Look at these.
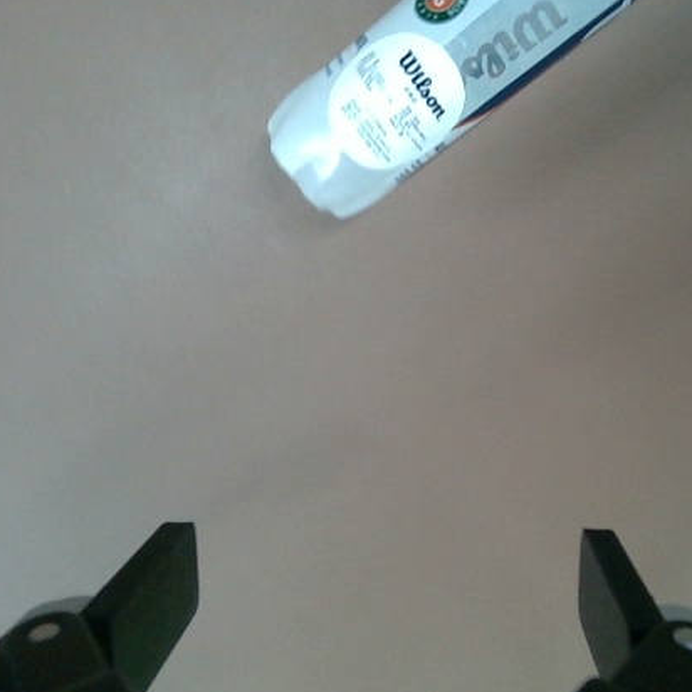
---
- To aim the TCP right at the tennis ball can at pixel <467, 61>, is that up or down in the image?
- It has to go up to point at the tennis ball can at pixel <467, 61>.
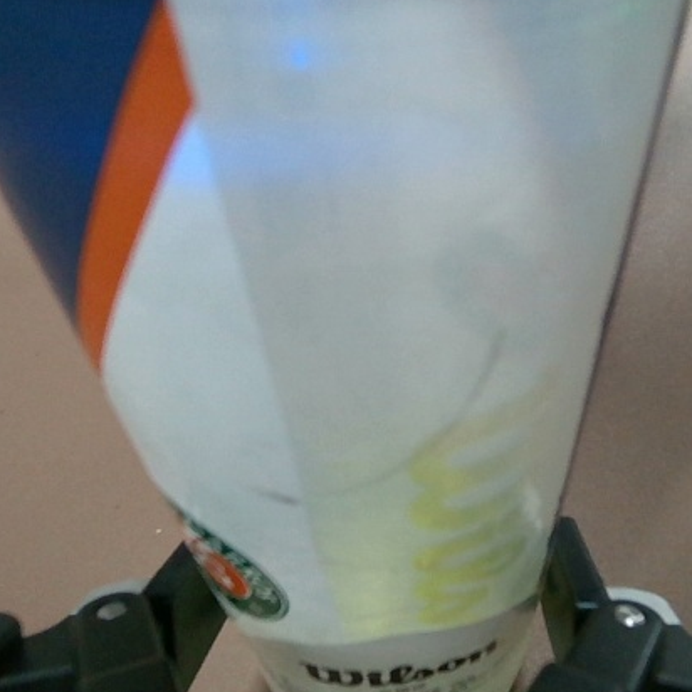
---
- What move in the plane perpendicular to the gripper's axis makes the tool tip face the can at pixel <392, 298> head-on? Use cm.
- 0.6 cm right and 7.3 cm up.
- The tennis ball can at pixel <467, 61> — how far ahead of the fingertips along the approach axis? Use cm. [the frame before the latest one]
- 16.4 cm more.
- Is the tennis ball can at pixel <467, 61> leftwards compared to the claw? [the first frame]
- No
